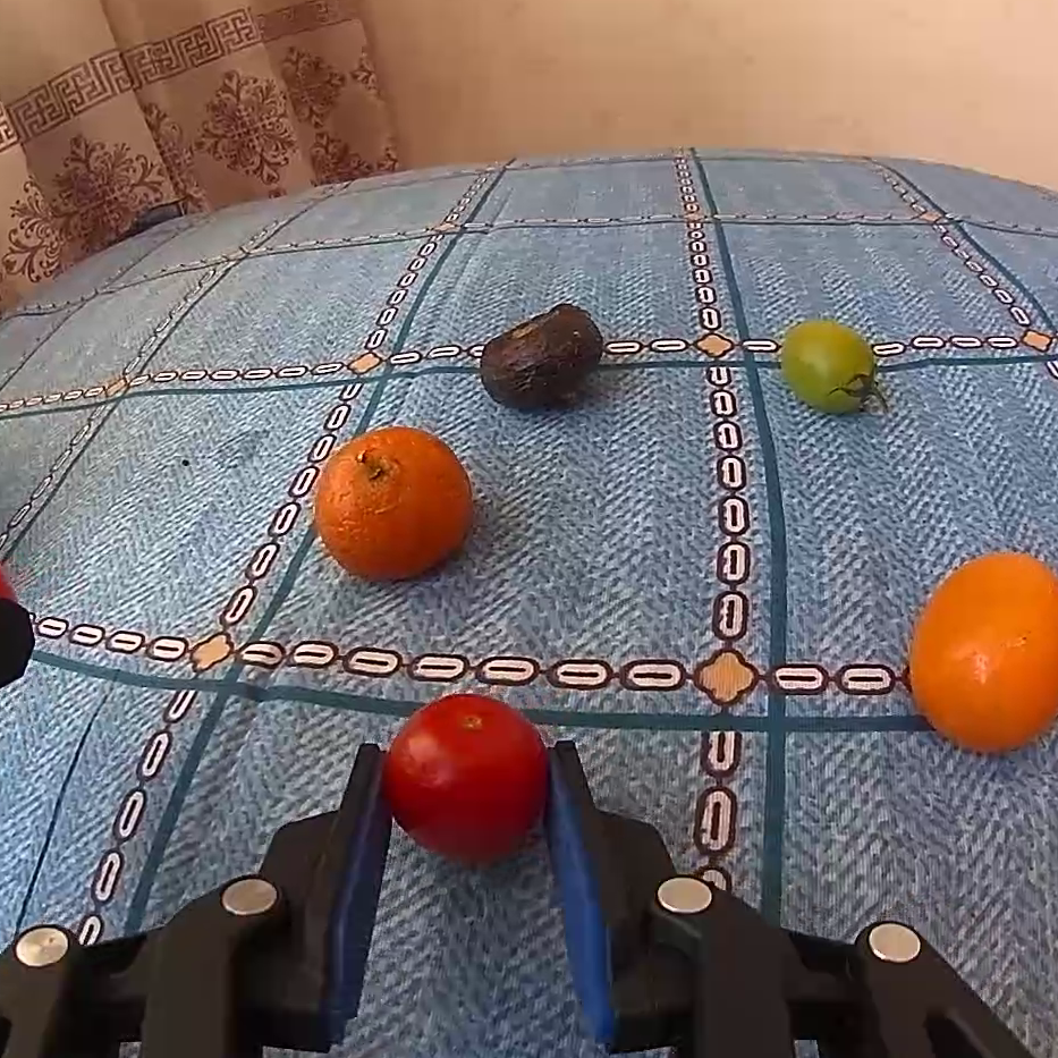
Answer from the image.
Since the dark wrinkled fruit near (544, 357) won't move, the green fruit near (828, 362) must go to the left in the image to meet it.
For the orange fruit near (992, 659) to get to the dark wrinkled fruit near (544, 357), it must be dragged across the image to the left.
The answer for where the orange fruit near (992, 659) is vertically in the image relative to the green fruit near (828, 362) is down.
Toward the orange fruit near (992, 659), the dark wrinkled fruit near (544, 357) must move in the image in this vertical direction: down.
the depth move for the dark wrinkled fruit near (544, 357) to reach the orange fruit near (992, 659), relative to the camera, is closer
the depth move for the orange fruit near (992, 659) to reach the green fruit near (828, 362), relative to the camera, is farther
